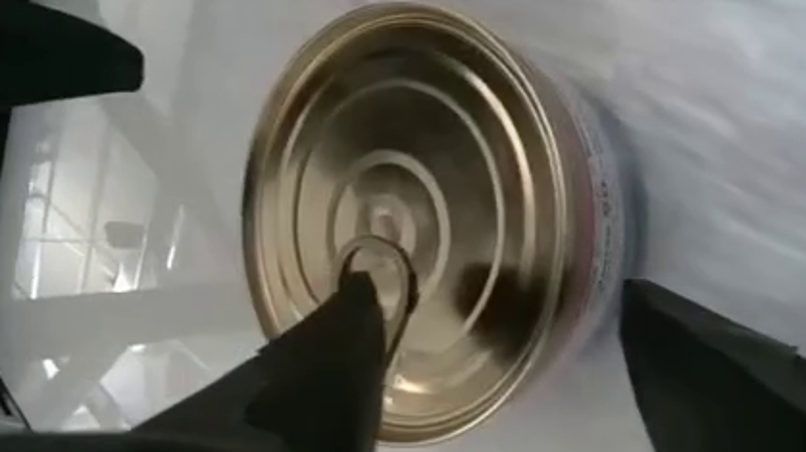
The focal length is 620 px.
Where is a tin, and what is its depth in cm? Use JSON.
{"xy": [428, 150], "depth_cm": 11.6}
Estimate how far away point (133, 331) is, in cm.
28.1
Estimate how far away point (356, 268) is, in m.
0.124
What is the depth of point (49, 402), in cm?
33.7
